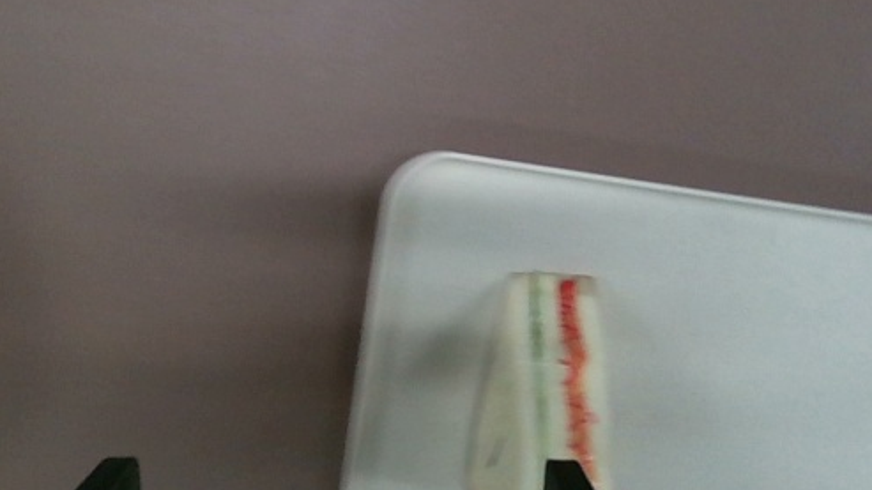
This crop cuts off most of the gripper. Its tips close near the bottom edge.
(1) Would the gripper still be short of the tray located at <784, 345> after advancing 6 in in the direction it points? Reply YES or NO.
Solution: YES
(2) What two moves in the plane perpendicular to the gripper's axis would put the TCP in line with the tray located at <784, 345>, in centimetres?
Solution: right: 24.9, down: 4.9
